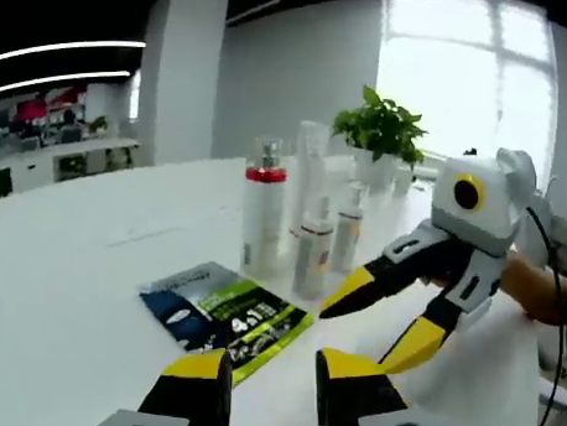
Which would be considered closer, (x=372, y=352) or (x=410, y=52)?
(x=372, y=352)

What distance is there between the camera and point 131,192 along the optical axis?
0.582m

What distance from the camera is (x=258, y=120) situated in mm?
3272

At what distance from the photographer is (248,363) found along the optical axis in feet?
0.607

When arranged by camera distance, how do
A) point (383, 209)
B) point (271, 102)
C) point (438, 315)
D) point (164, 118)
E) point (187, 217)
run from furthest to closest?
point (271, 102)
point (164, 118)
point (383, 209)
point (187, 217)
point (438, 315)

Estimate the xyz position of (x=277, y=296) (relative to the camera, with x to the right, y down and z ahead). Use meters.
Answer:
(-0.005, 0.090, 0.274)

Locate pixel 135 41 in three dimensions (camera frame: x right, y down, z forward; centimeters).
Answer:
(-234.9, -289.5, 312.9)

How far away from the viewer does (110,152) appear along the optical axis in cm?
308.1

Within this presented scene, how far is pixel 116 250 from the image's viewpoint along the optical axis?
1.052ft

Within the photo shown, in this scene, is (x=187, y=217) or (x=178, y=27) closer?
(x=187, y=217)

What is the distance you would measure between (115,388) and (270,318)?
0.514 ft

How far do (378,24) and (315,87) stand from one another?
1029 mm

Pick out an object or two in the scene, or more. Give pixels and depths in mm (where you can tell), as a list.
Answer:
- red-capped bottle (261, 211): 280 mm
- white table (20, 302)
- potted plant (385, 128): 878 mm

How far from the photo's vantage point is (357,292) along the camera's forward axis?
17.3 cm

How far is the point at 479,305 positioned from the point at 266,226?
221 mm

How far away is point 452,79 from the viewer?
1731mm

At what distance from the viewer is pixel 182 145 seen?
2.635 m

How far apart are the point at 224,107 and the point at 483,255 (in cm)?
397.2
